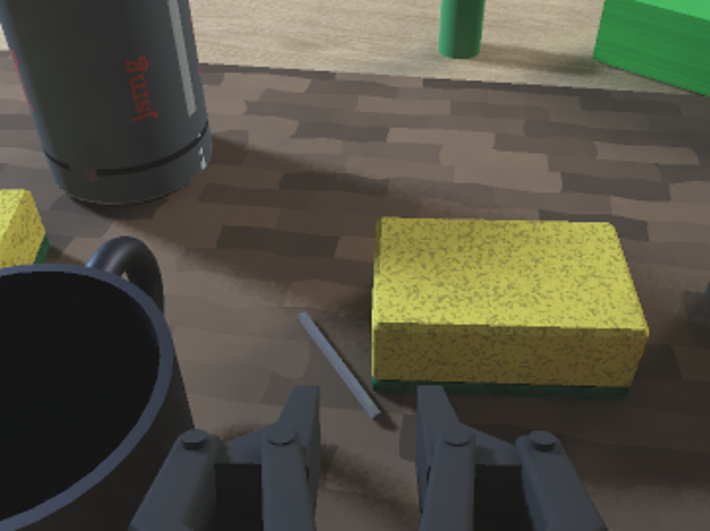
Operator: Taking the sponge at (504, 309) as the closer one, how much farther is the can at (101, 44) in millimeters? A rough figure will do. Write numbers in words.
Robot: forty-two millimetres
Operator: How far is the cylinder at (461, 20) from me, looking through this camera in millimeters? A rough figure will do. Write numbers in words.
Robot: four hundred twenty-one millimetres
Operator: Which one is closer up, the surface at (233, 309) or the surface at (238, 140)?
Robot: the surface at (233, 309)
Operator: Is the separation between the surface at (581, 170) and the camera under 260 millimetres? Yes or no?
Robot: no
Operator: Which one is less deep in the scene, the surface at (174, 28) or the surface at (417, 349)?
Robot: the surface at (417, 349)
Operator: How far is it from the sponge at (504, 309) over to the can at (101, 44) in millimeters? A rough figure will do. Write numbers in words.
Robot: one hundred seventy-seven millimetres
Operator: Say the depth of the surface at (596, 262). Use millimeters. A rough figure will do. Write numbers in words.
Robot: two hundred fifty-two millimetres
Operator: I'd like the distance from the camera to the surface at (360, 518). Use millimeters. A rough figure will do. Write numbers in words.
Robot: two hundred twenty millimetres
